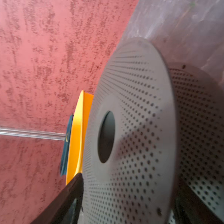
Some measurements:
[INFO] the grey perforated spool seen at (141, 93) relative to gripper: Right 1 inch; up 2 inches; forward 1 inch
